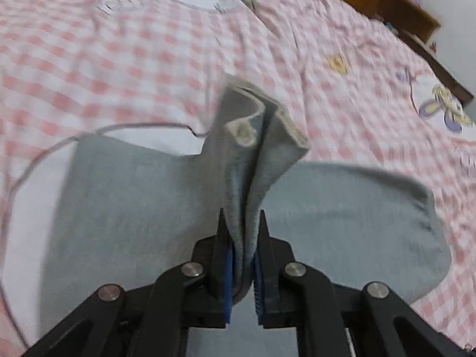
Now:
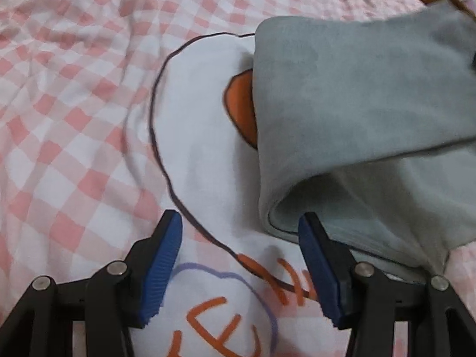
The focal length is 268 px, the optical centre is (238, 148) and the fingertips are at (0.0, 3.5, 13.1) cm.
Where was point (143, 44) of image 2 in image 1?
out of view
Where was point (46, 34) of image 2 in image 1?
out of view
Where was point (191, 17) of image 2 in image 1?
[39, 125]
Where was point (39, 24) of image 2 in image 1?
out of view
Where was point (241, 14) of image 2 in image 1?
[97, 103]
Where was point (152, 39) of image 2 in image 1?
out of view
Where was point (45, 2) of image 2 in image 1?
out of view
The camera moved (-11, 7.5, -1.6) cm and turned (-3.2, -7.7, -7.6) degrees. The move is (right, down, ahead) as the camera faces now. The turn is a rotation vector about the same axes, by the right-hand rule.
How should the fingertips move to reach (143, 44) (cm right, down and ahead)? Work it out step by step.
In image 1: out of view, so can't triangulate
Depth: about 19.5 cm
Right of the camera: about -7.7 cm
Down from the camera: about -8.3 cm
Offset = (right, down, depth) - fingertips = (-7.7, -8.3, 19.5) - (0.0, 3.5, 13.1) = (-7.7, -11.8, 6.4) cm
Would closing now pinch that exact spot? no
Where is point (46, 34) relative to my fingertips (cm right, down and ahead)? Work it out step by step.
In image 1: out of view, so can't triangulate
Depth: about 18.5 cm
Right of the camera: about -17.8 cm
Down from the camera: about -10.6 cm
Offset = (right, down, depth) - fingertips = (-17.8, -10.6, 18.5) - (0.0, 3.5, 13.1) = (-17.8, -14.1, 5.4) cm
Would closing now pinch that exact spot? no
